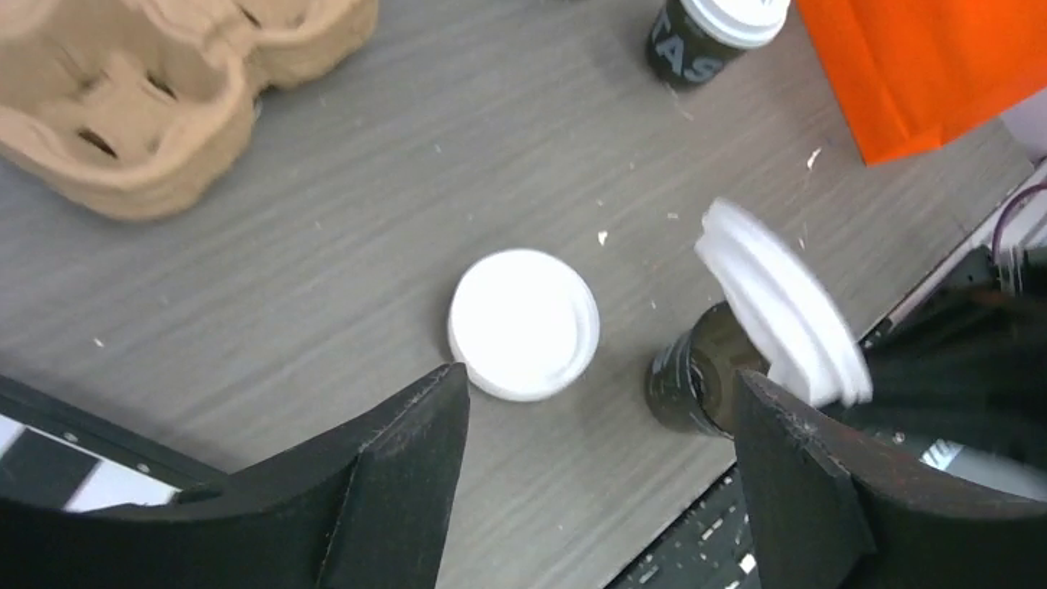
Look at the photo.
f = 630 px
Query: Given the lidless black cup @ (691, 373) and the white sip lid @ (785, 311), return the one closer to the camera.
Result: The white sip lid, it seems.
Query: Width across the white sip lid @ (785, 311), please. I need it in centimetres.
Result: It's about 3.0 cm across.
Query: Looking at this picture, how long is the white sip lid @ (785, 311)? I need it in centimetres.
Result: That's around 8.4 cm.
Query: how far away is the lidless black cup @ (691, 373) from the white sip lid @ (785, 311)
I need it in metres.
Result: Straight line: 0.163 m.
